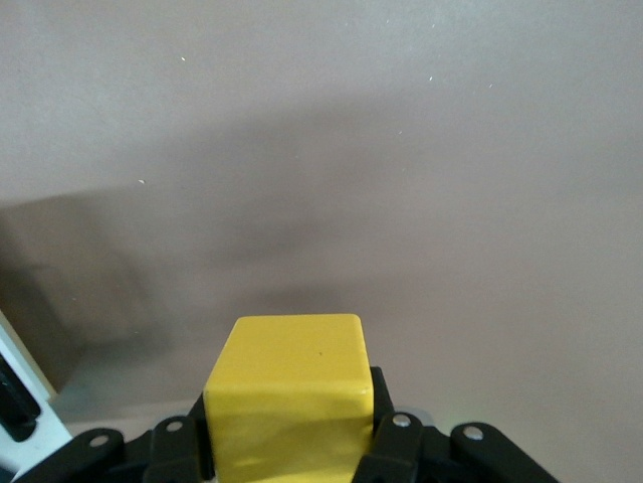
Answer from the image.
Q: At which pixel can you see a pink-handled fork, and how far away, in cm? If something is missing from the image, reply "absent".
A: absent
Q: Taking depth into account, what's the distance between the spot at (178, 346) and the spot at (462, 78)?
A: Looks like 50.4 centimeters.
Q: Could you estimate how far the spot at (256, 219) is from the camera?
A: Somewhere near 46.5 centimeters.
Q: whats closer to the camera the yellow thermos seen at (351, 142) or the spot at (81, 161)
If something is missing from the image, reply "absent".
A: absent
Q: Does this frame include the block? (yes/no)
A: yes
